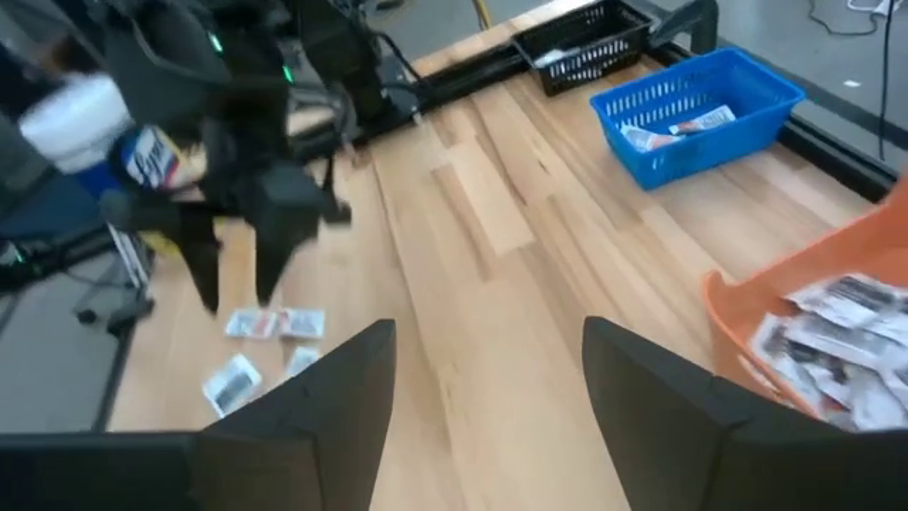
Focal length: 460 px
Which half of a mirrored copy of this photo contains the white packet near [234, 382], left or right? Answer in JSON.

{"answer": "right"}

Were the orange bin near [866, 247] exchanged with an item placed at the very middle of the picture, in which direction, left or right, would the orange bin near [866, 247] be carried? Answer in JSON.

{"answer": "left"}

